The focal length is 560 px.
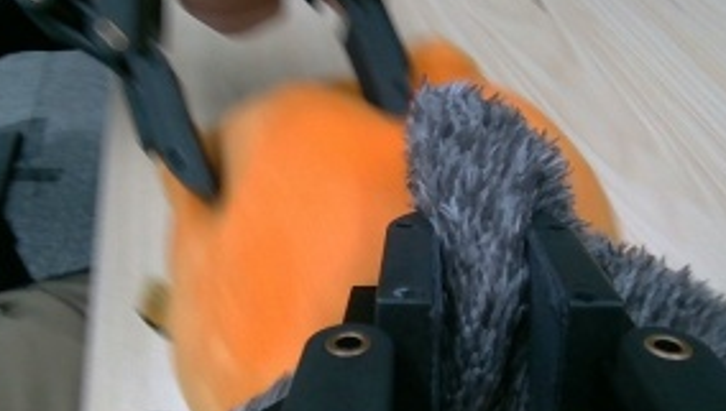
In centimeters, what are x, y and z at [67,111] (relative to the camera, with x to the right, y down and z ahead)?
(-72.6, -23.4, 145.2)

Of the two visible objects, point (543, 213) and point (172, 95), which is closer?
point (543, 213)

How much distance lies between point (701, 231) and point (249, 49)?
0.861 feet

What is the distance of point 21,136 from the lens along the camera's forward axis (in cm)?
138.3

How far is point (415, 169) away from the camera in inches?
4.14

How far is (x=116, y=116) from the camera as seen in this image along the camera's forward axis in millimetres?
310

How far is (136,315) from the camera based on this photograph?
0.224m

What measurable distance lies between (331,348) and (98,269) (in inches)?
7.99

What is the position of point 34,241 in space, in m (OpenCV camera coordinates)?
(-0.657, 0.073, 1.182)

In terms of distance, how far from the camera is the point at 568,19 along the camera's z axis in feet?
1.089

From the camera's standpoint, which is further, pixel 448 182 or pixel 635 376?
pixel 448 182

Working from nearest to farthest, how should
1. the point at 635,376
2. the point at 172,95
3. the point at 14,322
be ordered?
the point at 635,376 → the point at 172,95 → the point at 14,322

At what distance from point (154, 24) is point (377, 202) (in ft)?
0.280

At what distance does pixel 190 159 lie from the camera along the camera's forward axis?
136mm

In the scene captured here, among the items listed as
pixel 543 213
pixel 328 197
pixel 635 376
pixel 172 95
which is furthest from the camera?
pixel 172 95

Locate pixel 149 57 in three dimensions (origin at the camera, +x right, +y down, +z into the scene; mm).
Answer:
(-52, -37, 143)

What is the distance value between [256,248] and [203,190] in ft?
0.063

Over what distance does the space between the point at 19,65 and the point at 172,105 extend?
175.1 centimetres

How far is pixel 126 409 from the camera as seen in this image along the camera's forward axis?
19.8cm

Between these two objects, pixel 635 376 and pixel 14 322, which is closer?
pixel 635 376

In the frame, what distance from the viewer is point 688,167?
9.58 inches

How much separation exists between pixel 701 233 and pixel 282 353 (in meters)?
0.196

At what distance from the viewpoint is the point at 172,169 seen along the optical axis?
0.135 meters
